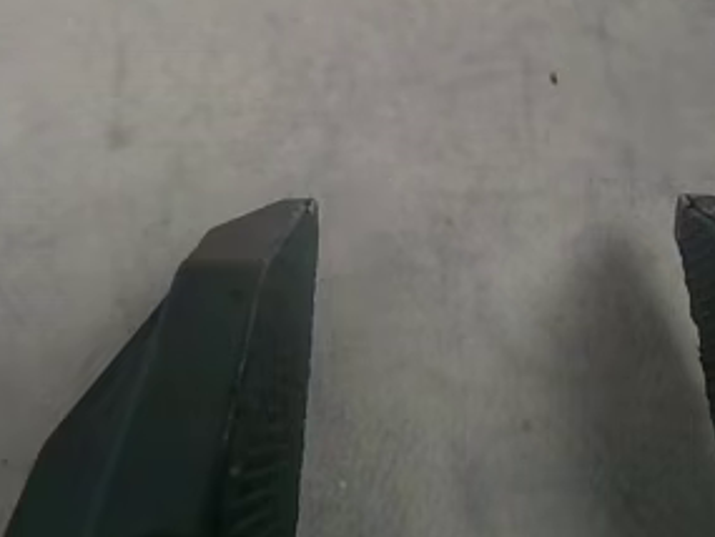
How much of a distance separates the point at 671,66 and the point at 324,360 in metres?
0.058

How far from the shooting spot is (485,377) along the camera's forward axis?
0.288 feet

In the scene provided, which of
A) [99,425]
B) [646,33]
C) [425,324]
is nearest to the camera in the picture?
[99,425]

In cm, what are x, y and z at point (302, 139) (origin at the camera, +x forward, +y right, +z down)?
(10.5, -0.6, -1.4)

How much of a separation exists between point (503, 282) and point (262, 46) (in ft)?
0.136

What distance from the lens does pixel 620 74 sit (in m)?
0.113

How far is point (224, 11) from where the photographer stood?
11.6 centimetres

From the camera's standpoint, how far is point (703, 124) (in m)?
0.108

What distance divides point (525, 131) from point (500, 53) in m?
0.012

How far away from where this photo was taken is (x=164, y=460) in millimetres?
66

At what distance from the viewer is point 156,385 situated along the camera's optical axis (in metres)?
0.072

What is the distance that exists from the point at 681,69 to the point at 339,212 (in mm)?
46

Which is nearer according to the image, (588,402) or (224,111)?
(588,402)

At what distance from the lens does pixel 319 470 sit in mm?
80

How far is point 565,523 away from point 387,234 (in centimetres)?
3.2

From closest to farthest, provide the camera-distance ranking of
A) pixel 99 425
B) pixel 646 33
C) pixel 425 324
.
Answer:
pixel 99 425 < pixel 425 324 < pixel 646 33

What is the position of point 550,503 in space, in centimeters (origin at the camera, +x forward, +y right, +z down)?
(8.2, 1.6, 1.9)

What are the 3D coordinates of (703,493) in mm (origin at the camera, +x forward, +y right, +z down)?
(77, 26, 17)

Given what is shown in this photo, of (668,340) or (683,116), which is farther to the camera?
(683,116)

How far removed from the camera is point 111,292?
0.293ft

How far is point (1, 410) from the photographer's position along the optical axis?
0.268ft

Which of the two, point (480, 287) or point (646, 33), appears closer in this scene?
point (480, 287)

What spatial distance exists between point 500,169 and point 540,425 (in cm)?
3.0
